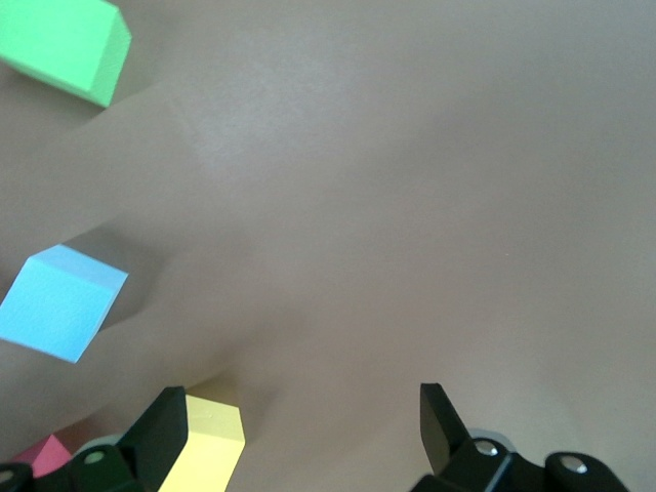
> is the surface at (x=69, y=402) closer than 20 inches to the camera
A) No
B) Yes
B
> Which is the more faraway one, the surface at (x=334, y=92) or the surface at (x=100, y=444)?
A) the surface at (x=334, y=92)
B) the surface at (x=100, y=444)
A
> Please determine how far apart the surface at (x=245, y=23) and the surface at (x=100, y=444) are.
A) 13.6 inches
B) 39.7 inches
C) 23.3 inches
A
> Is the surface at (x=437, y=335) nearer to the camera than the surface at (x=221, y=427), or the other way round?
A) the surface at (x=221, y=427)
B) the surface at (x=437, y=335)
A
> What's the range from the camera to the surface at (x=245, y=23)?
A) 13.6 inches
B) 19.4 inches
A
> how far the surface at (x=334, y=92) from the surface at (x=437, y=335)
A) 11.3 inches
B) 20.0 inches
A
